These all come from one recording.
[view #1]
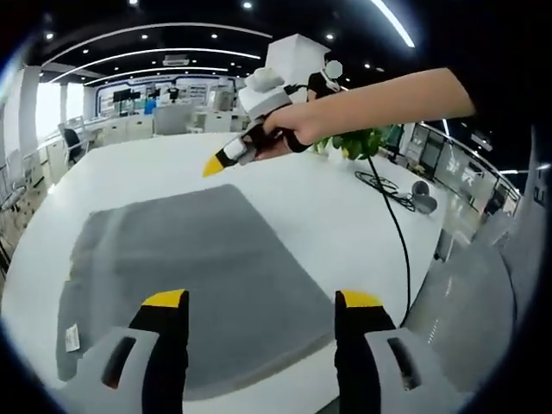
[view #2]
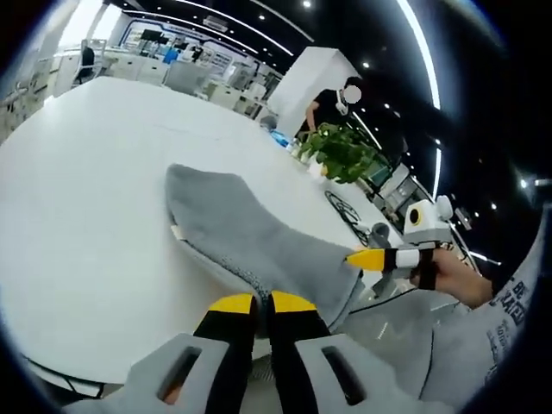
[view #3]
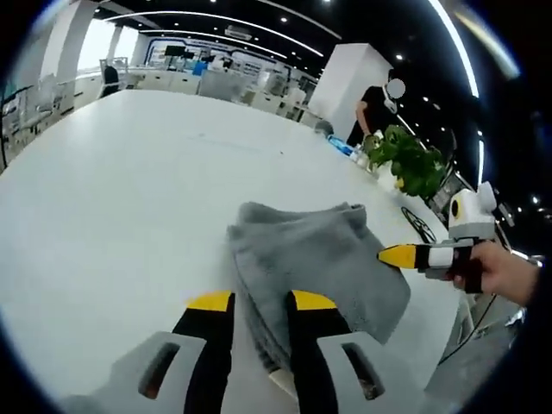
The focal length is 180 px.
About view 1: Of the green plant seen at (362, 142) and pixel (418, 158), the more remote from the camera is pixel (418, 158).
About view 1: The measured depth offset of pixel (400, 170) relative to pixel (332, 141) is 49.9 cm.
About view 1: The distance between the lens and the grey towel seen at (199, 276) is 21.7 cm.
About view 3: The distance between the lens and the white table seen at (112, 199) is 15.7 cm.
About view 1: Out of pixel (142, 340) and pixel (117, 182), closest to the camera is pixel (142, 340).
